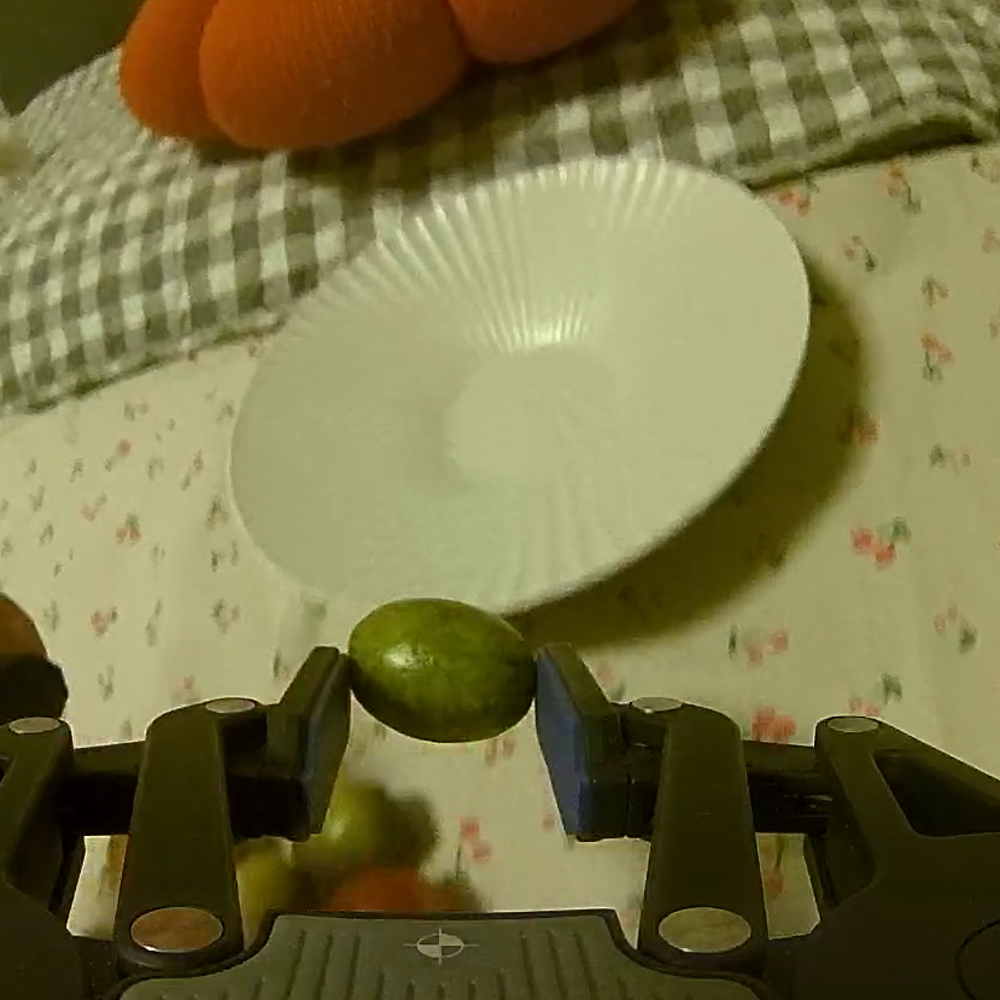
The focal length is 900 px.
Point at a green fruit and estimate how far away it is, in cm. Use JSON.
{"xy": [442, 670], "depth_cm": 13.1}
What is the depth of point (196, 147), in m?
0.494
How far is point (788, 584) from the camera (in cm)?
24.5
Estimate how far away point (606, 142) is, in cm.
37.4
